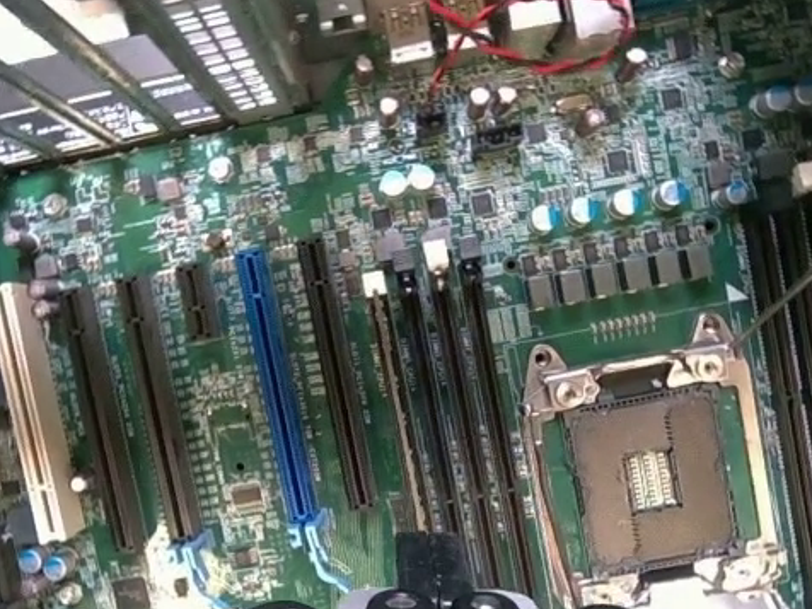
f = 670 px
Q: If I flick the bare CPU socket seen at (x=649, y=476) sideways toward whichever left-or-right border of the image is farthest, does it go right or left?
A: Left
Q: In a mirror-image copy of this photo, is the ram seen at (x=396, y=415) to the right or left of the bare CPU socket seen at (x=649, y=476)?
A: Right
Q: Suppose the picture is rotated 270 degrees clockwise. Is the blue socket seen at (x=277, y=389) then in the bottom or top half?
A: Bottom
